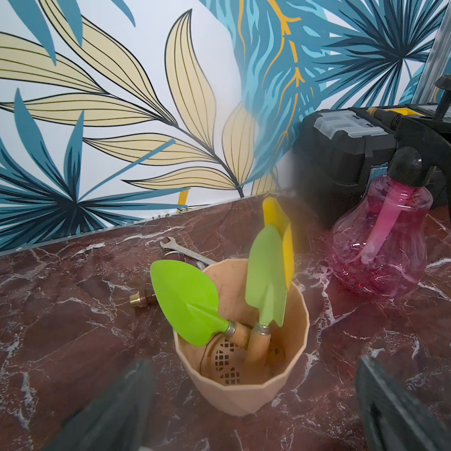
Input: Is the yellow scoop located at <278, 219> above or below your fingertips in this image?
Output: The yellow scoop located at <278, 219> appears above the fingertips in the image.
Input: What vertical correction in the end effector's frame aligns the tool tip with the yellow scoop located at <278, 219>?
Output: For the arm to point straight at the yellow scoop located at <278, 219>, its up/down shift in the gripper frame is 2.1 centimeters down.
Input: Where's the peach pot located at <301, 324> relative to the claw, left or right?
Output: Easy: right.
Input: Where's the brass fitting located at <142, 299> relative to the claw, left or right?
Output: Easy: left.
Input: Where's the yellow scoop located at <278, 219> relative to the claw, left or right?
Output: Easy: right.
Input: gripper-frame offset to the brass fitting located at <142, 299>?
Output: You'd move 16.5 centimeters left, 17.8 centimeters down and 22.9 centimeters forward.
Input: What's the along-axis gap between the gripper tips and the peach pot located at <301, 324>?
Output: Looks like 13.0 centimeters.
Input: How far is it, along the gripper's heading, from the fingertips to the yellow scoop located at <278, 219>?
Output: 16.3 centimeters from the fingertips.
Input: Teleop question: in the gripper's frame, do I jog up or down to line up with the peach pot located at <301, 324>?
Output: In the tool frame, the vertical direction toward the peach pot located at <301, 324> is down.
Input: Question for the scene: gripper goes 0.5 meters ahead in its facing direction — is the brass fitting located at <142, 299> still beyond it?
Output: Nope
